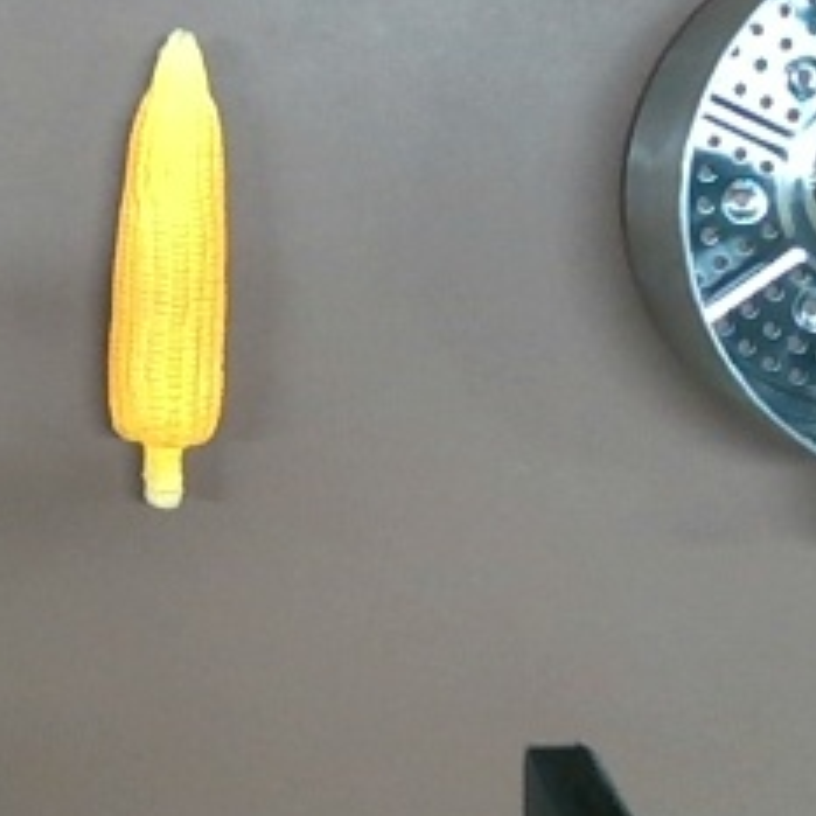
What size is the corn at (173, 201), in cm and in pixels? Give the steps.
Real span ≈ 20.7 cm
Edge pixels: (159, 506), (181, 33)
Span in the image = √((181 − 159)² + (506 − 33)²) = 474 px
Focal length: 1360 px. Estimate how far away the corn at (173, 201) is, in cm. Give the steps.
Depth = focal length × real span ÷ span in the image = 1360 × 20.7 ÷ 474 = 59.4 cm
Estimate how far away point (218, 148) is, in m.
0.58
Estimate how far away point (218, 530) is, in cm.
63.1
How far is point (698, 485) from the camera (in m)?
0.63
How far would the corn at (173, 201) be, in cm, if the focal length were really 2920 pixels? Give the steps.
Depth = focal length × real span ÷ span in the image = 2920 × 20.7 ÷ 474 = 127.5 cm
